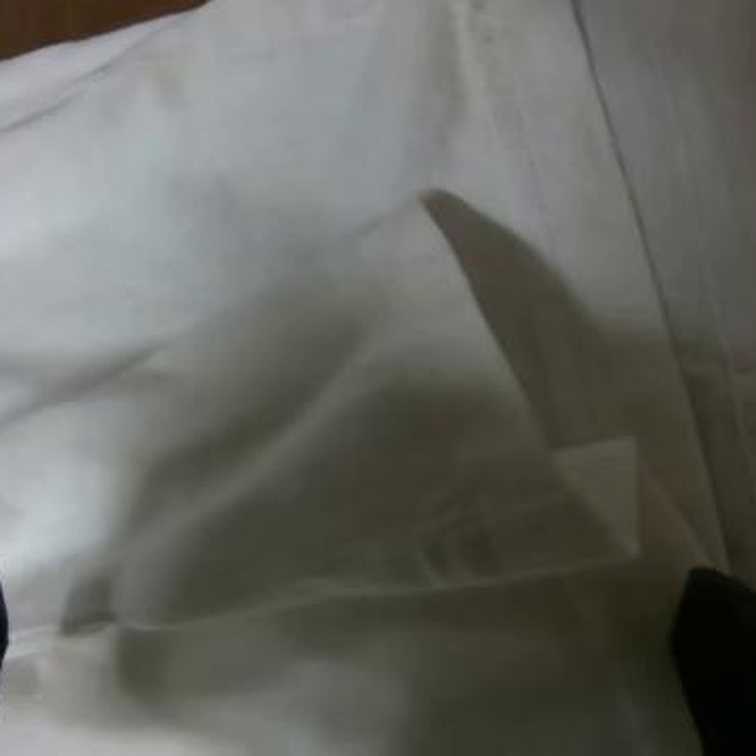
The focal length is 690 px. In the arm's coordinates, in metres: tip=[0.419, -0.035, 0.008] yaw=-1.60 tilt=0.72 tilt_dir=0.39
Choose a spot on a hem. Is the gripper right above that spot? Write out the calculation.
Hem: pixel (746, 359)
Going straight down, the gripper lands at: (380, 609)
Gap right in the picture ≈ 0.058 m
Gap up in the picture ≈ 0.038 m
Picture right, in the arm's axes = (cos(yaw), sin(yaw)) = (cos(-1.60), sin(-1.60)) = (-0.029, -1.000)
Picture up, in the arm's axes = (-sin(yaw), cos(yaw)) = (1.000, -0.029)
Move = gap right × picture right + gap up × picture up = 0.058 × (-0.029, -1.000) + 0.038 × (1.000, -0.029) = (0.036, -0.059) m
Target = tip + move = (0.419, -0.035) + (0.036, -0.059) = (0.455, -0.094) m
Distance to move = √(0.036² + (-0.059)²) = 0.069 m
Lined up (within 0.02 m)? 0.069 ≥ 0.02, so no
